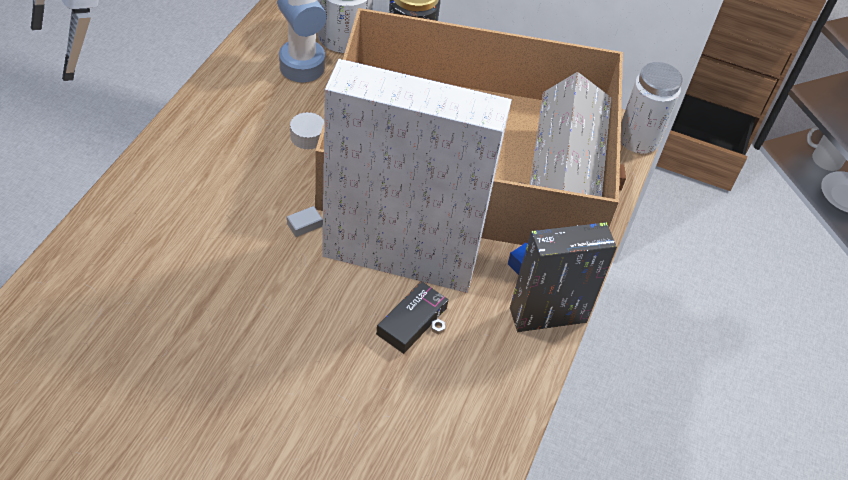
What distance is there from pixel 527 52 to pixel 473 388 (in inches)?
21.40

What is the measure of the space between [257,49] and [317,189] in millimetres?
349

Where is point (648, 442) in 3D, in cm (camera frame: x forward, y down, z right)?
(208.3, 42.8, 47.4)

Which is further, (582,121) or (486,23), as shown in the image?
(486,23)

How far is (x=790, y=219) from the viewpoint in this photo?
251.5 centimetres

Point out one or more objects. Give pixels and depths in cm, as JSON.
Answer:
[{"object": "jar", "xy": [650, 107], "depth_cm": 142.6}]

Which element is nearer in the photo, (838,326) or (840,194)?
(838,326)

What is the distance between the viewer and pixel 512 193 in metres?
1.295

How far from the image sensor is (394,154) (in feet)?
3.751

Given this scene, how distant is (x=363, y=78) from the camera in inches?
43.54

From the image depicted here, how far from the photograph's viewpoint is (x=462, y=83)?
61.15 inches

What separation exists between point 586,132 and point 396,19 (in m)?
0.336

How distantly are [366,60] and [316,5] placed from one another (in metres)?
0.140

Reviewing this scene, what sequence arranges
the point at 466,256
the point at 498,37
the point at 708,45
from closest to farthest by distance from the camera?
the point at 466,256, the point at 498,37, the point at 708,45

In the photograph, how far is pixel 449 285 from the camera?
1311 mm

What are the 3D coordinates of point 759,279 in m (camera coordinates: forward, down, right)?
(2.384, 0.096, 0.811)

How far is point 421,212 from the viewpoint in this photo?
1211mm

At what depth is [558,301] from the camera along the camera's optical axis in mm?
1243
